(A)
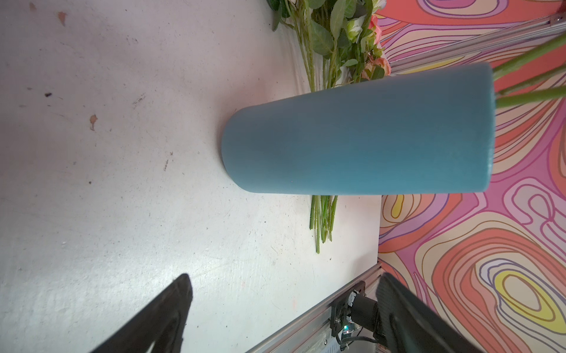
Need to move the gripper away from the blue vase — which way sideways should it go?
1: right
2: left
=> 2: left
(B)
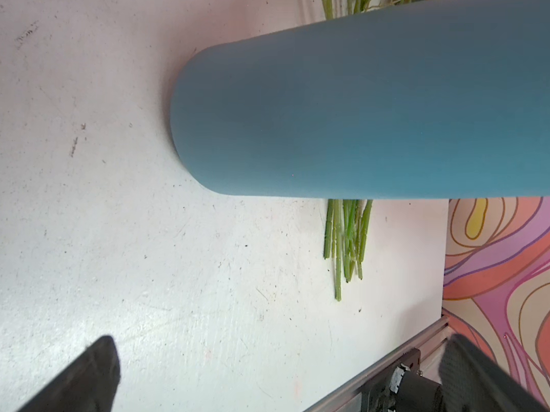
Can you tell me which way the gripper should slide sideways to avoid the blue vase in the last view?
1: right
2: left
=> 2: left
